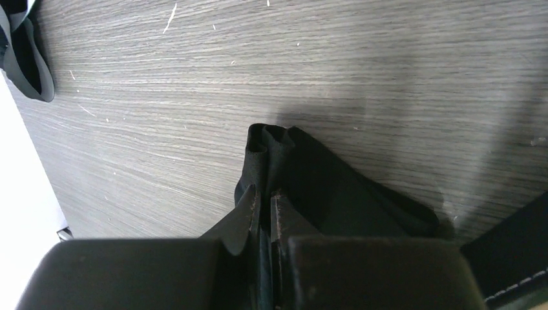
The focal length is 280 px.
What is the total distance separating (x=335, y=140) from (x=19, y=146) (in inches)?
25.02

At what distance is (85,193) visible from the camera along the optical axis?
42.6cm

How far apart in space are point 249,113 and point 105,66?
0.569ft

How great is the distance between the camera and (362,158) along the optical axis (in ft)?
0.504

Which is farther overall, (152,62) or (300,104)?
(152,62)

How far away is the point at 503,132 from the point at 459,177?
2.6 centimetres

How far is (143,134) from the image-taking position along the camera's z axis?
0.270m

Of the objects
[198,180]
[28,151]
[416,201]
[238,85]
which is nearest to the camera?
[416,201]

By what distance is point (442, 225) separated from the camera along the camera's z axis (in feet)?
0.467

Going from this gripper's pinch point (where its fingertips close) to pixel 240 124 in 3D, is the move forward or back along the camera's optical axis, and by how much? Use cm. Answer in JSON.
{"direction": "forward", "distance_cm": 4.6}

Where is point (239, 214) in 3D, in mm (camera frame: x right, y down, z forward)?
(-11, 20, 102)

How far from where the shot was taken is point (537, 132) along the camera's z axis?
10.9cm

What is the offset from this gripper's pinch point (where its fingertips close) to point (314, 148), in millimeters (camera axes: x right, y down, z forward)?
(28, -24, 10)

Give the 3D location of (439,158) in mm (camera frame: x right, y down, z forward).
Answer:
(80, 0, 132)

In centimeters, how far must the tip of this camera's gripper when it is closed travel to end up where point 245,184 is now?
1.2

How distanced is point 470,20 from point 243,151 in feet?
0.473

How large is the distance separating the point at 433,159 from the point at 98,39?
286 millimetres

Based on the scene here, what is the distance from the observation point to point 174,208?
0.947 feet

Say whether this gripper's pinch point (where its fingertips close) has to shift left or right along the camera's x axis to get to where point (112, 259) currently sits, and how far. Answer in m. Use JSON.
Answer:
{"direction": "left", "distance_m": 0.016}

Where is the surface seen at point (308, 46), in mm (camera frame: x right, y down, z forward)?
(20, -59, 147)

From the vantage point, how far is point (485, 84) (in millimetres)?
112

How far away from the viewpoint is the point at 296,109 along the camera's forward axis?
166 mm

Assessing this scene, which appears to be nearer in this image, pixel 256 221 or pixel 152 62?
pixel 256 221

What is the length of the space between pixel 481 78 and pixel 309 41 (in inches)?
3.09

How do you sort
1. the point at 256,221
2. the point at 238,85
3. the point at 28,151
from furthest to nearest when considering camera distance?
the point at 28,151, the point at 238,85, the point at 256,221

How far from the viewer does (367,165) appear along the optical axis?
15.3 centimetres

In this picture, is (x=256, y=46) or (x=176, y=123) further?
(x=176, y=123)
